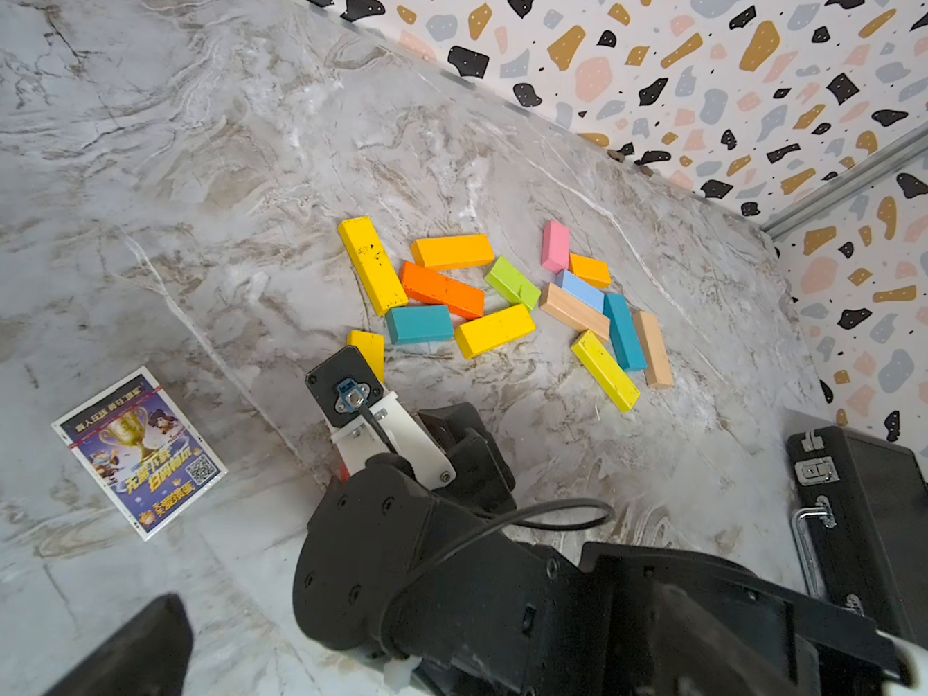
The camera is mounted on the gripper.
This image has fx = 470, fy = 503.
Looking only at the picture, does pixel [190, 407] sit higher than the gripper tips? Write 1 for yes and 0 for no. 1.
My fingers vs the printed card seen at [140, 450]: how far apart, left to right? 0.175 metres left, approximately.
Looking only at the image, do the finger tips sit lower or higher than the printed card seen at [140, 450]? The finger tips are lower in the image.
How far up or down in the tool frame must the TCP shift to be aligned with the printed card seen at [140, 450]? You'd move 0.098 metres down.
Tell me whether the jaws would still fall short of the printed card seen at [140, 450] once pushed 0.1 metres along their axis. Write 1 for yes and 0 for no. 1
